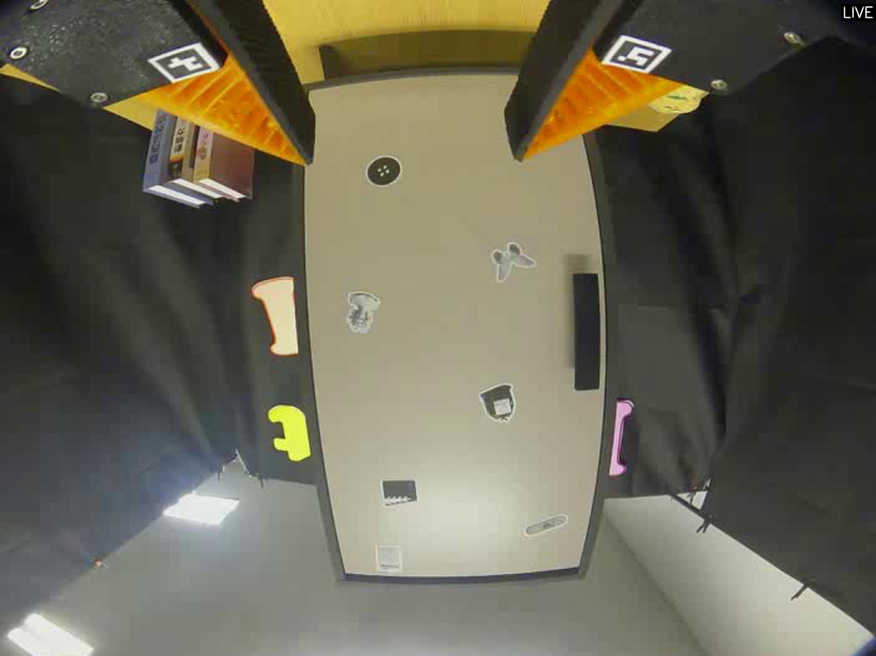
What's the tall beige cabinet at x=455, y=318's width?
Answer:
Close to 31.1 cm.
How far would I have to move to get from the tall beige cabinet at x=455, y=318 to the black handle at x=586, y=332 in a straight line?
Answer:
The distance is about 13.4 cm.
